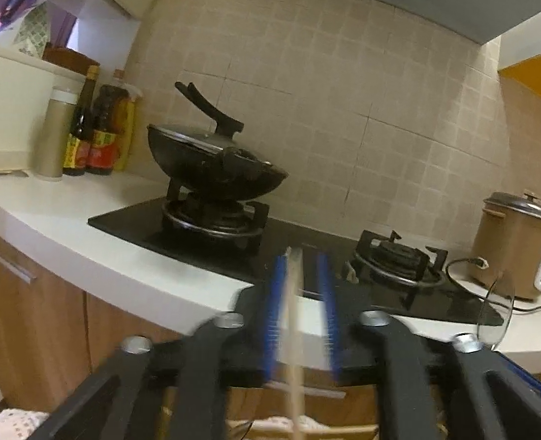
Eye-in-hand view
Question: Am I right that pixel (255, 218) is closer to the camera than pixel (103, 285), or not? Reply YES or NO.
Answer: NO

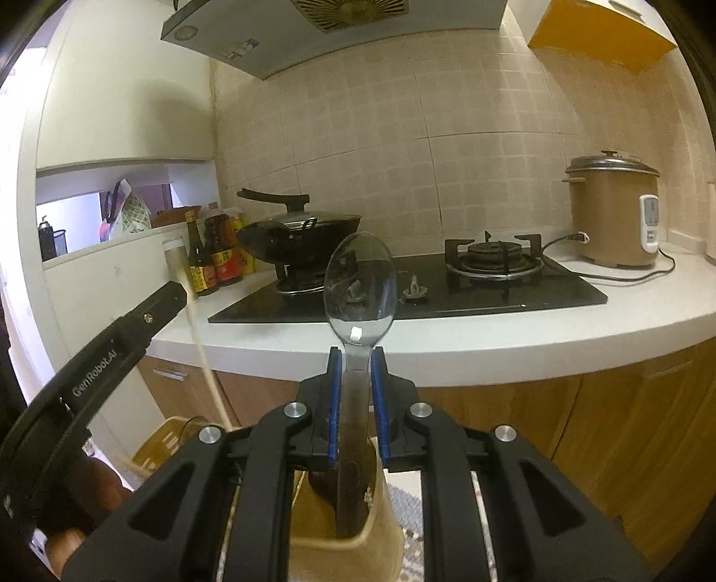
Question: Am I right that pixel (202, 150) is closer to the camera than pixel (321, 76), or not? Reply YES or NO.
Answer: NO

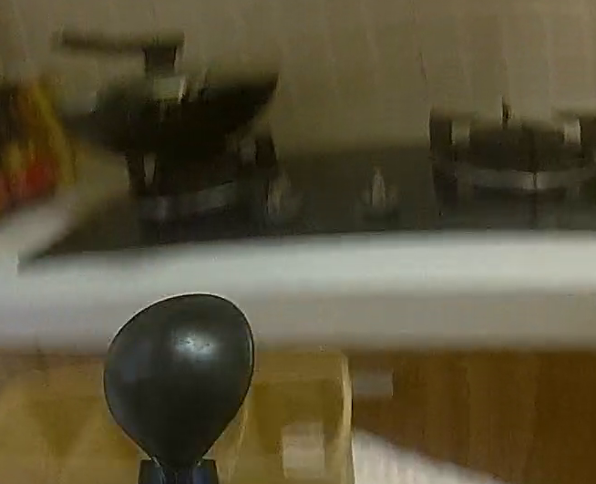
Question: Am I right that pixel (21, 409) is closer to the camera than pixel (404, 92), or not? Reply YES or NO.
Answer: YES

